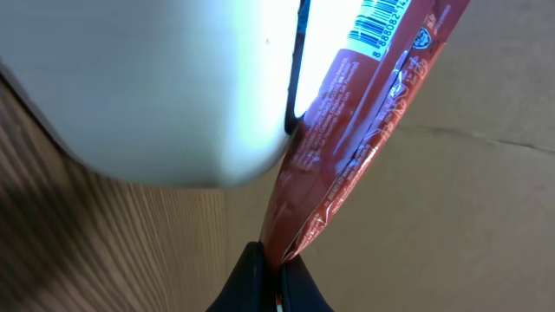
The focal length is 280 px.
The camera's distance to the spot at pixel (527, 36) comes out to 179 mm.
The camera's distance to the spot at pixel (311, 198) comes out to 78 mm.
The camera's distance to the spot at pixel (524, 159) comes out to 229 mm.
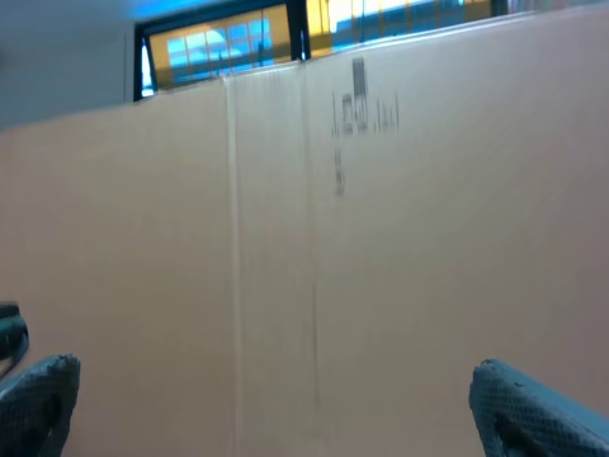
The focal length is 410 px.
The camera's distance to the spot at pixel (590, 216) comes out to 582 mm.
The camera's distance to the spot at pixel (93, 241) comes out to 816 mm.
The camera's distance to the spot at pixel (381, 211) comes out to 660 mm.
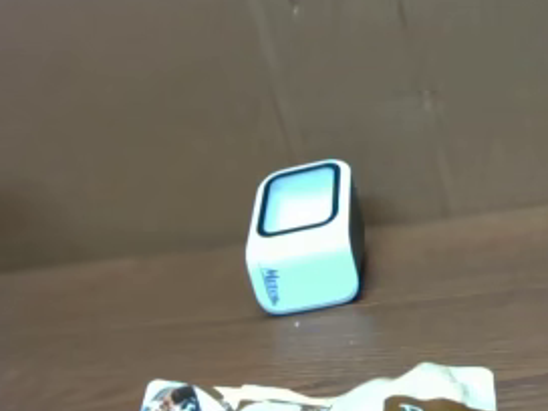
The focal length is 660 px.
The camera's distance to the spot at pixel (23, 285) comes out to 849 mm.
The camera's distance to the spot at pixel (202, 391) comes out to 434 mm.
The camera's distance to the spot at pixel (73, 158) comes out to 812 mm.
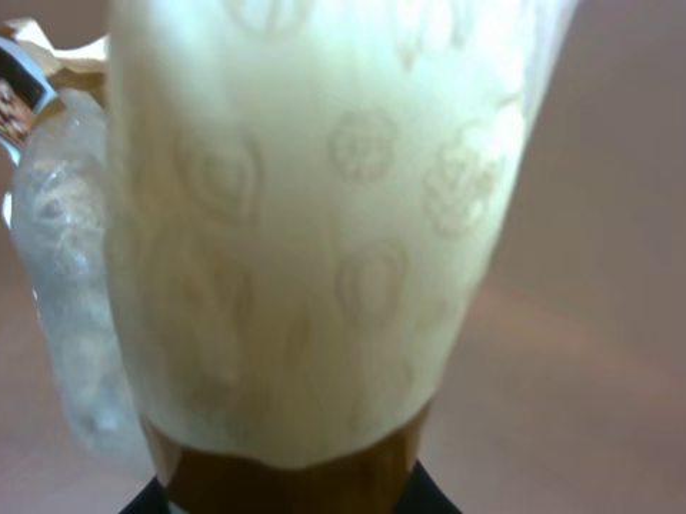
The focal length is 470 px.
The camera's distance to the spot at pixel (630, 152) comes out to 375 mm.
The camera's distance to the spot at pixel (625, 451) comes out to 425 mm.
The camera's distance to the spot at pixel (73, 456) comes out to 296 mm.
